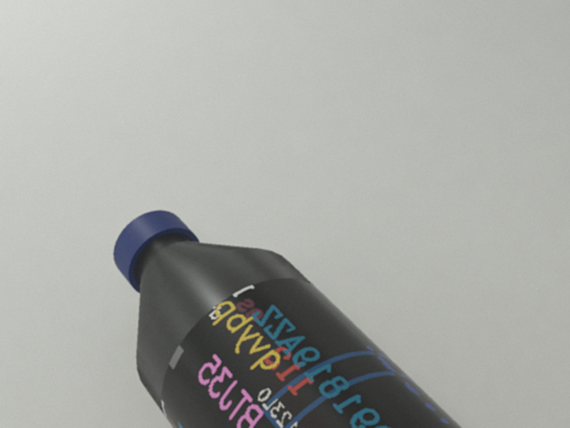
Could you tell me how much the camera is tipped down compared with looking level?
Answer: 38°
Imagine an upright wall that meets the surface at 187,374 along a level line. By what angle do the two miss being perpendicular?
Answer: 55°
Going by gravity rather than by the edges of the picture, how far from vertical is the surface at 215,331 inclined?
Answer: 64°
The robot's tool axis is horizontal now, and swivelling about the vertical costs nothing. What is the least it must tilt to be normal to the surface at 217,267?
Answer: 85°
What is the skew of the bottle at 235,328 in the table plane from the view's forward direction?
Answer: 32°
